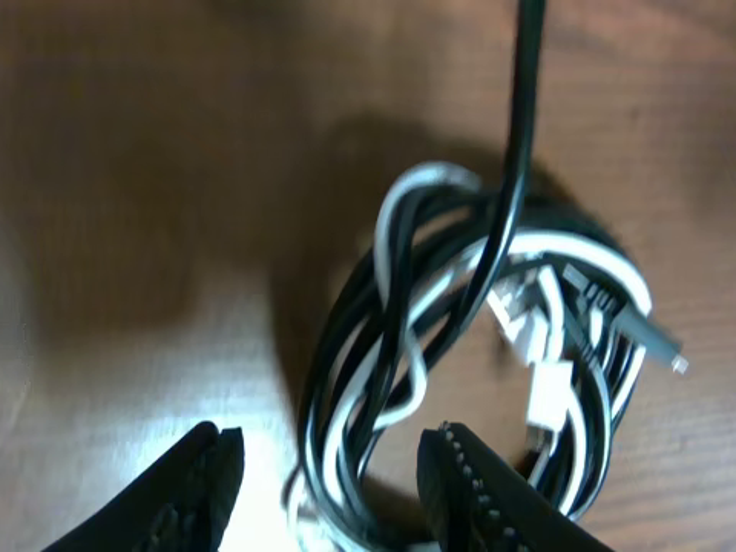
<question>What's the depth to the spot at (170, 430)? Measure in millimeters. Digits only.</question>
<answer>122</answer>
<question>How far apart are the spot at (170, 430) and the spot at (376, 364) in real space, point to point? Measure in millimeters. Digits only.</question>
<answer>56</answer>
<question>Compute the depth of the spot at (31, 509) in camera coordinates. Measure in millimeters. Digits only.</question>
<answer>112</answer>
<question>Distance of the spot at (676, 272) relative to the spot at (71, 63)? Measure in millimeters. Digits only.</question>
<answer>193</answer>
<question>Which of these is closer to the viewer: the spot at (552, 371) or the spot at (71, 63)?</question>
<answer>spot at (71, 63)</answer>
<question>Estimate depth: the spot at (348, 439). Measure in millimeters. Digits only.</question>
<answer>120</answer>
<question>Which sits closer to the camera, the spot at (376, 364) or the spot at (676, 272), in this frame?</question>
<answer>spot at (376, 364)</answer>
